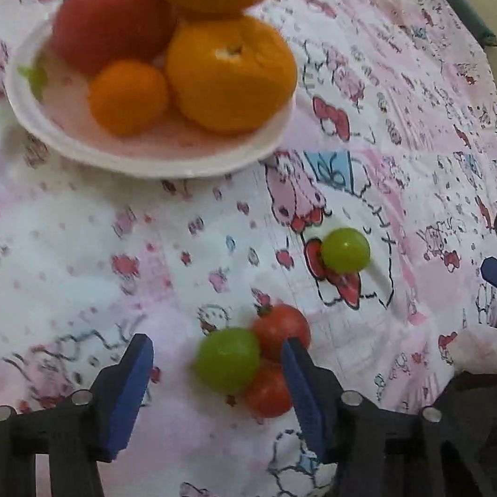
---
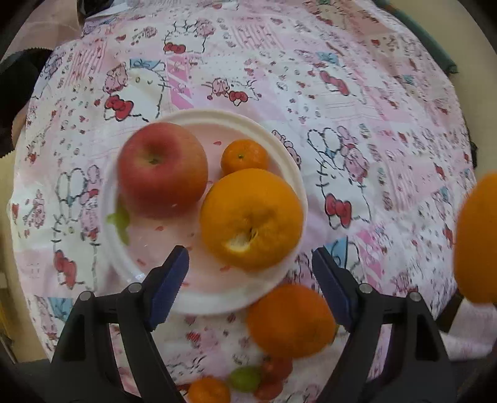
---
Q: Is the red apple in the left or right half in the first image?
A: left
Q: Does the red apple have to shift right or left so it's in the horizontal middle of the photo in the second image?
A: right
